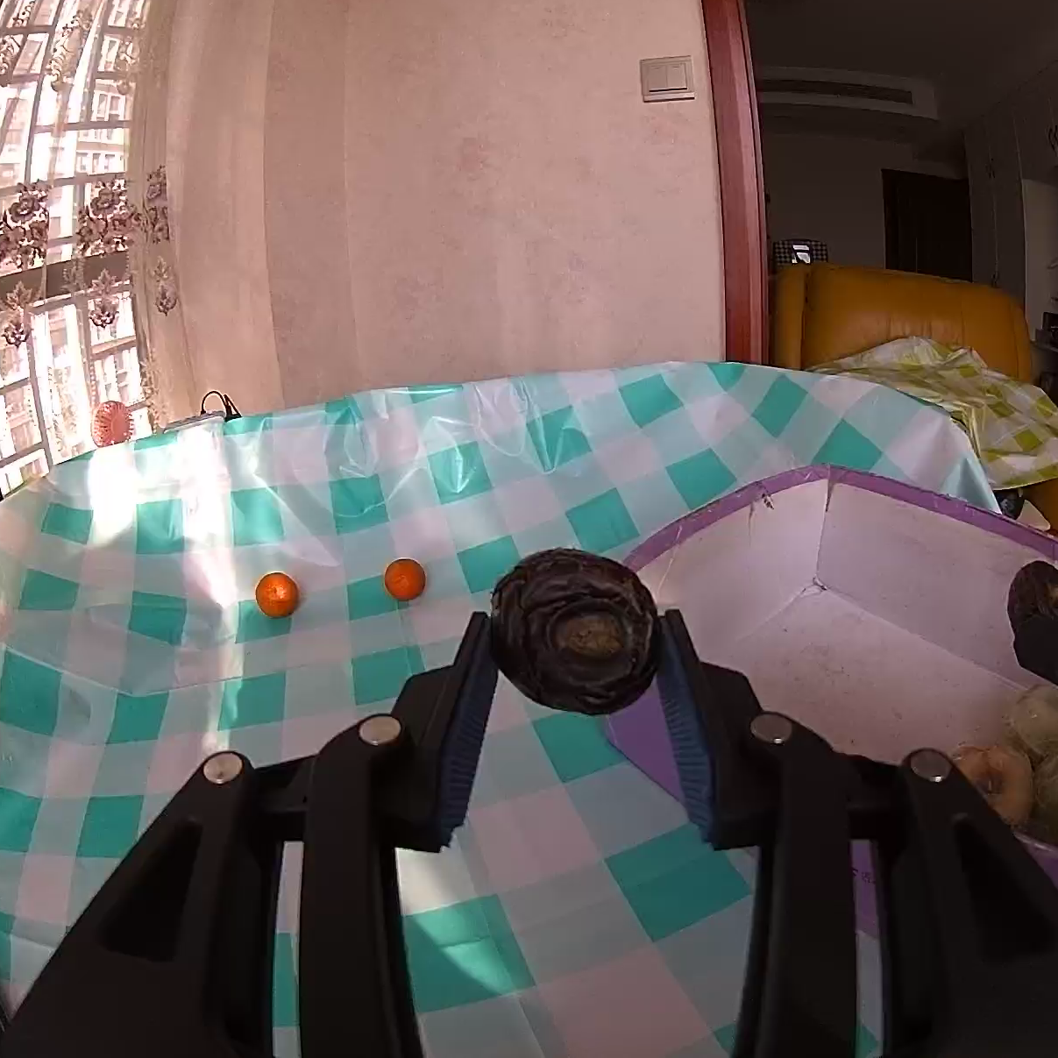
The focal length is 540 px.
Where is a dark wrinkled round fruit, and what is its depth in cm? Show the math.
Position in the image: (573, 616)
Endpoints: (492, 632), (657, 632)
Size in the image = 657 − 492 = 165 px
Real size ≈ 3.4 cm
Depth = focal length × real size ÷ size in the image = 540 × 3.4 ÷ 165 = 11.1 cm
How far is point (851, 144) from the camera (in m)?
3.261
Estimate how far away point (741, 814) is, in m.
0.063
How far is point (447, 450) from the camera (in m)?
0.539
